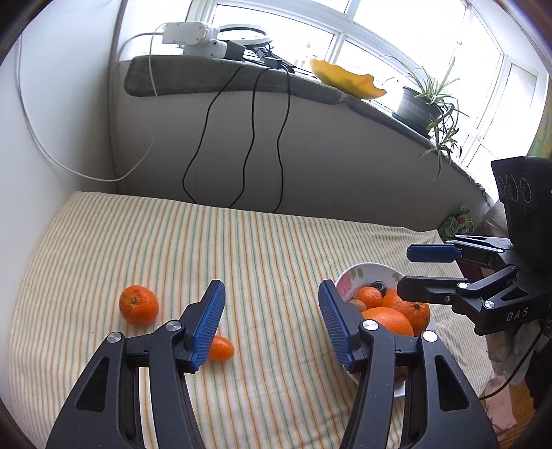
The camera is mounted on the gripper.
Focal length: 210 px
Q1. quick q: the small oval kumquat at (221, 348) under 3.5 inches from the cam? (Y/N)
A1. N.

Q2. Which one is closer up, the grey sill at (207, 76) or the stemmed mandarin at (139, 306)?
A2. The stemmed mandarin.

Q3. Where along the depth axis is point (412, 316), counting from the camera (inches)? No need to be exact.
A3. 7 inches.

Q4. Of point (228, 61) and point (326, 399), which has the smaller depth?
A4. Point (326, 399).

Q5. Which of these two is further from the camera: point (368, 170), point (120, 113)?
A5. Point (368, 170).

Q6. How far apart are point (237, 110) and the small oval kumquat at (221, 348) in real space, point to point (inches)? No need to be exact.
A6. 14 inches.

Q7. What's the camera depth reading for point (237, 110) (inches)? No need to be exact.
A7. 13 inches.

